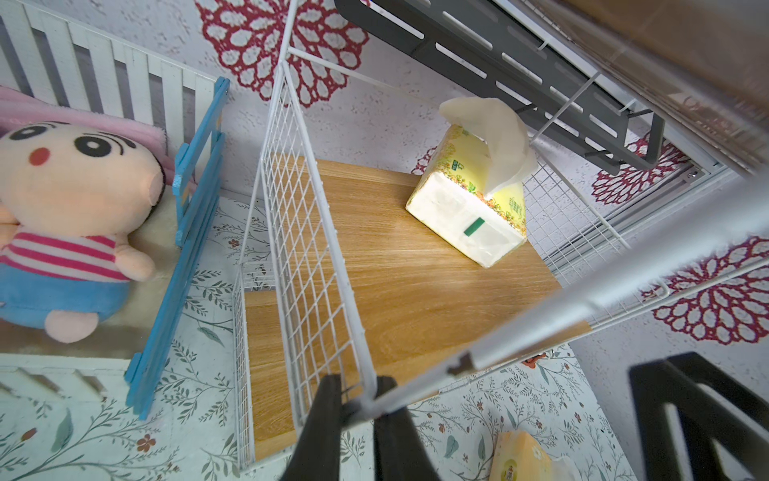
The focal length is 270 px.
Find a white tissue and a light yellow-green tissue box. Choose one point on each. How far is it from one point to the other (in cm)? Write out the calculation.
White tissue: at (484, 117), depth ≈ 20.4 cm
Light yellow-green tissue box: at (482, 226), depth ≈ 22.2 cm
Gap across the image ≈ 7.7 cm
Depth gap = 22.2 - 20.4 = 1.8 cm
Total distance = √(gap across the image² + depth gap²) = √(7.7² + 1.8²) = 7.9 cm
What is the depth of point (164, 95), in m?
0.303
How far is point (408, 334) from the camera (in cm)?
17.0
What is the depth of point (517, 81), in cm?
29.8
